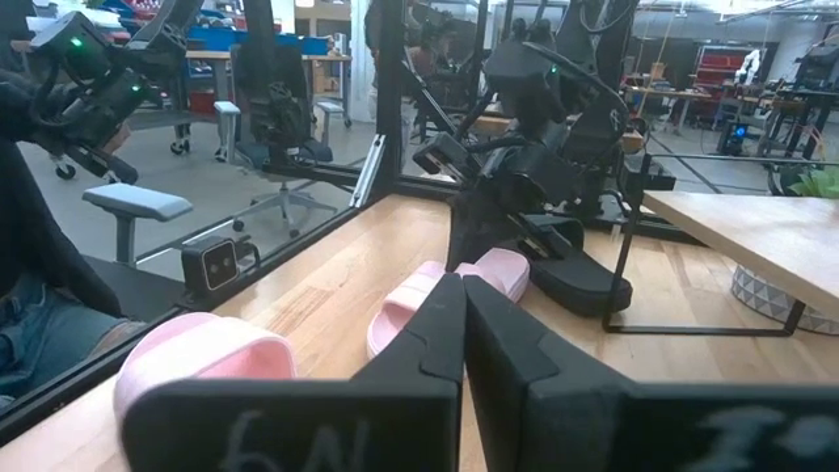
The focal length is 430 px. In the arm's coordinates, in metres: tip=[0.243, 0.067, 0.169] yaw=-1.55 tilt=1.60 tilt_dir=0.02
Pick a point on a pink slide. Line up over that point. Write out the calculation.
Pink slide: at (207, 346)
Where the gripper would land: below the image
Gap right in the image: about -0.138 m
Gap up in the image: about 0.137 m
Image right, in the arm's axes = (cos(yaw), sin(yaw)) = (cos(-1.55), sin(-1.55)) = (0.021, -1.000)
Image up, in the arm's axes = (-sin(yaw), cos(yaw)) = (1.000, 0.021)
Move = gap right * image right + gap up * image up = -0.138 * (0.021, -1.000) + 0.137 * (1.000, 0.021) = (0.134, 0.141) m
New position = tip + move = (0.243, 0.067) + (0.134, 0.141) = (0.377, 0.208) m
Length of the move = sqrt(0.134^2 + 0.141^2) = 0.195 m
Lined up to begin with (within 0.02 m)? 0.195 >= 0.02, so no
